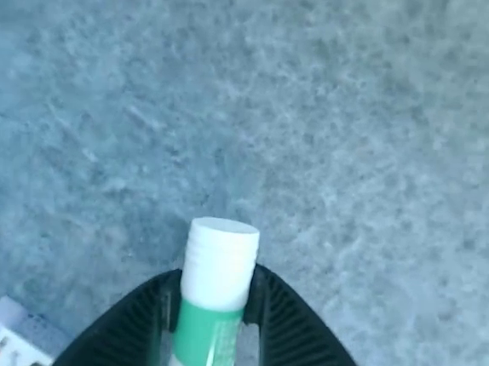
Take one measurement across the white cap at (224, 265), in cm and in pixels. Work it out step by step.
Actual size ≈ 2.0 cm
Endpoints: (185, 258), (251, 270)
Size in pixels = √((251 − 185)² + (270 − 258)²) = 67 px
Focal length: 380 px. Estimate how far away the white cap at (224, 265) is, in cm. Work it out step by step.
Distance = focal length × actual size ÷ size in pixels = 380 × 2.0 ÷ 67 = 11.3 cm
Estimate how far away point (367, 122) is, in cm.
12.5
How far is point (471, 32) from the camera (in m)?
0.12
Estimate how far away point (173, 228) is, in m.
0.14
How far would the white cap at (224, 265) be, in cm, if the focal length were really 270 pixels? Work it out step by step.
Distance = focal length × actual size ÷ size in pixels = 270 × 2.0 ÷ 67 = 8.1 cm
